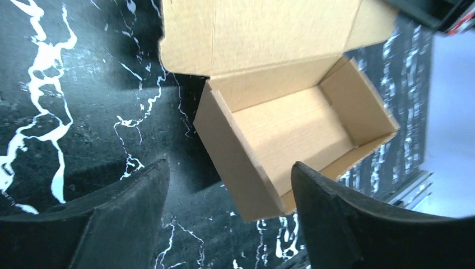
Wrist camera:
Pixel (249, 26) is 5.3 cm above the work surface.
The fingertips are 6.7 cm off the work surface.
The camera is 18.5 cm above the work surface.
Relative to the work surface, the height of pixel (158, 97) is 0.0 cm.
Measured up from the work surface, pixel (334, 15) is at 5.8 cm.
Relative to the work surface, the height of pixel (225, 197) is 0.0 cm.
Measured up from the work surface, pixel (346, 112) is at 3.6 cm.
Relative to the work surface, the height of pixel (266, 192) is 8.2 cm.
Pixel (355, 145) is 4.6 cm above the work surface.
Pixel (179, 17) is 5.7 cm above the work surface.
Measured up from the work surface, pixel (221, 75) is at 4.3 cm.
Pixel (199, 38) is 5.2 cm above the work surface.
